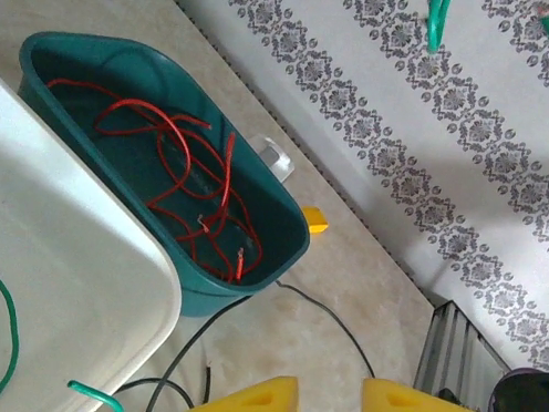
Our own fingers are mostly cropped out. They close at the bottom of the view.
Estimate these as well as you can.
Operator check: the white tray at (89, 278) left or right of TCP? left
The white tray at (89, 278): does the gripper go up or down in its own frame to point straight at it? down
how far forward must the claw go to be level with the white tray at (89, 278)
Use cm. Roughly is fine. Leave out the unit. 18
